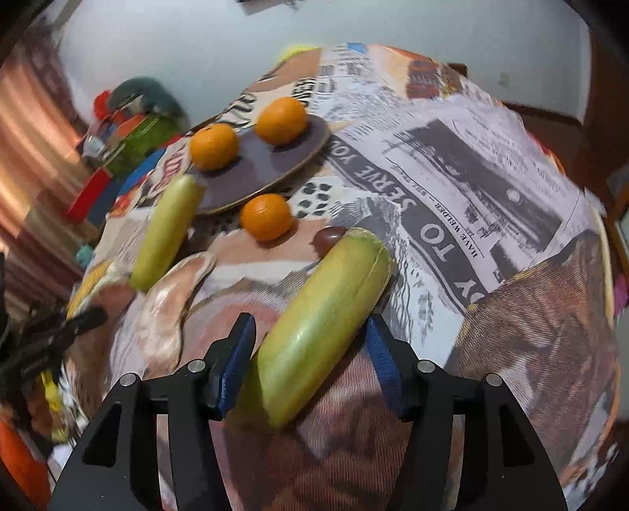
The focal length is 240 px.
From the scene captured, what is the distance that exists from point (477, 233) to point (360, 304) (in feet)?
0.338

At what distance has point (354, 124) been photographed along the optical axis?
0.770 ft

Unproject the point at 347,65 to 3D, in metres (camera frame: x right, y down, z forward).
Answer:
(0.084, -0.415, 0.388)

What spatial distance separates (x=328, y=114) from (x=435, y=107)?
5.77 inches

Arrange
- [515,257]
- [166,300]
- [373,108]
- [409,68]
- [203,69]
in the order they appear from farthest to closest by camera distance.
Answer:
[203,69] → [409,68] → [373,108] → [166,300] → [515,257]

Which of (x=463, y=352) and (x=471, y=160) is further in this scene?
(x=471, y=160)

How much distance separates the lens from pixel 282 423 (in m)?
0.091

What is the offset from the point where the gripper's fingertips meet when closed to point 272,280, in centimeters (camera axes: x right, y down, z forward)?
(-2.4, -2.4, 2.7)

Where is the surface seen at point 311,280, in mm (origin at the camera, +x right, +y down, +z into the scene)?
(2, 9, 113)

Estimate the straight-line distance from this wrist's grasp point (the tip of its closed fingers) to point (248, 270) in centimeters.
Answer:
6.7

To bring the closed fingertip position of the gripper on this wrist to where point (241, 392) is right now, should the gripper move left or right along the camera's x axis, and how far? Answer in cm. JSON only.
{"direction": "left", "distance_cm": 3.1}

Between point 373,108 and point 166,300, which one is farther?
point 373,108

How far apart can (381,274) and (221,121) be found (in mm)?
426

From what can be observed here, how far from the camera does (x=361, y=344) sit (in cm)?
11.6

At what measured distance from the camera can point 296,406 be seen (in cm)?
9.3

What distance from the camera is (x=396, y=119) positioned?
0.723ft

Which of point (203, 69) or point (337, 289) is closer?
point (337, 289)

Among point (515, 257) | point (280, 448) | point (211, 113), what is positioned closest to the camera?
point (280, 448)

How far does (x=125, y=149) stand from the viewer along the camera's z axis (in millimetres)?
1087

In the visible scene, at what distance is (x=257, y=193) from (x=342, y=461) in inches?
7.34

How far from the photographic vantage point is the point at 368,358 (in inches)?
4.35

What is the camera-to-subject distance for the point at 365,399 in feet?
0.324

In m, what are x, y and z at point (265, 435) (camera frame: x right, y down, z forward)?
(-0.021, 0.087, 0.098)

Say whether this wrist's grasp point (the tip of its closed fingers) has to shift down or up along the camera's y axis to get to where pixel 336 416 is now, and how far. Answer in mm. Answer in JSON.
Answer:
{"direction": "down", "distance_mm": 36}

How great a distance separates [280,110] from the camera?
0.740 feet

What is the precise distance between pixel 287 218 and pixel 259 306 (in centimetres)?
6.3
